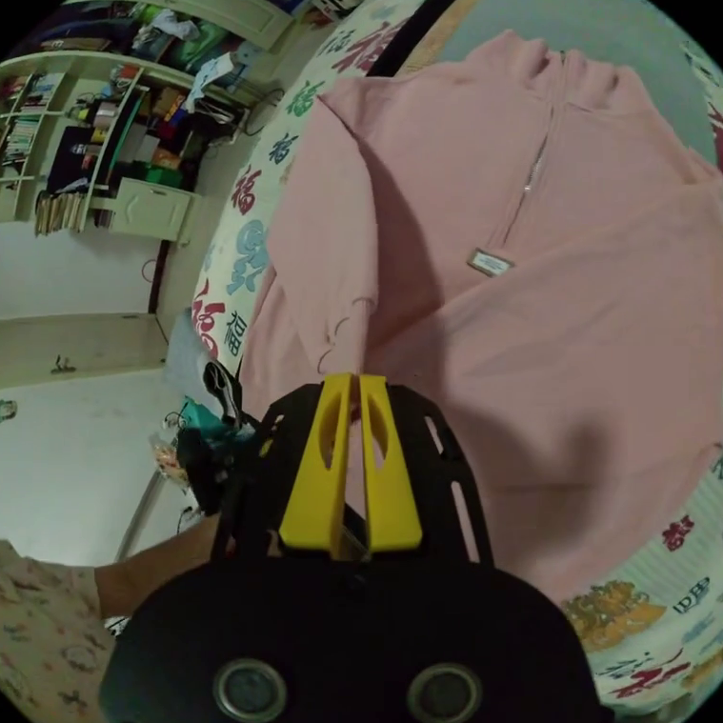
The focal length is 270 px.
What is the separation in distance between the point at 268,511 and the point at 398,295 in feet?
0.786

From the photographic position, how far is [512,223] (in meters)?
0.202

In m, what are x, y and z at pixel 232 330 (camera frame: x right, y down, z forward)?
(-0.249, -0.064, 0.483)

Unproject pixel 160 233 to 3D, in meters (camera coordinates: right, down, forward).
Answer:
(-1.521, -1.015, 1.588)

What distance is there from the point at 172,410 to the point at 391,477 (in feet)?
6.726

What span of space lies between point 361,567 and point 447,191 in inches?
11.63

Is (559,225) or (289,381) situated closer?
(559,225)

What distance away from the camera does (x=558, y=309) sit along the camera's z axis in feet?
0.604

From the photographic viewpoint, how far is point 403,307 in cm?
26.5

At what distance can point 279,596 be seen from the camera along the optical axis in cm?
3.8

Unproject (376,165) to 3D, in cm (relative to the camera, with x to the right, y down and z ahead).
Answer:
(1.9, -23.2, 27.2)

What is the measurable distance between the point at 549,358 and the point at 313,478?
20.9cm

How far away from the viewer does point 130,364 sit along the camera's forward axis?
1.746m

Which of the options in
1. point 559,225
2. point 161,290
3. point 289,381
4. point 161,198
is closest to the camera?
point 559,225

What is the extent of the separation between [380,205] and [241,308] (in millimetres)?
319

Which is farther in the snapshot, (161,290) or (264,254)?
(161,290)

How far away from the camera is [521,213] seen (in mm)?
195

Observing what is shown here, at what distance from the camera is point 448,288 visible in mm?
242

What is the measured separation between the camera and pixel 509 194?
19.9 cm

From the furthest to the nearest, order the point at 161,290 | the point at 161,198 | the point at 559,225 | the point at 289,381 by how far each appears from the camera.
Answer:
the point at 161,290 > the point at 161,198 > the point at 289,381 > the point at 559,225

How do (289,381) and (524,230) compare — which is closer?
(524,230)

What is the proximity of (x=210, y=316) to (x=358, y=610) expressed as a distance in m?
0.604

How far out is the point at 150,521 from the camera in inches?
35.43
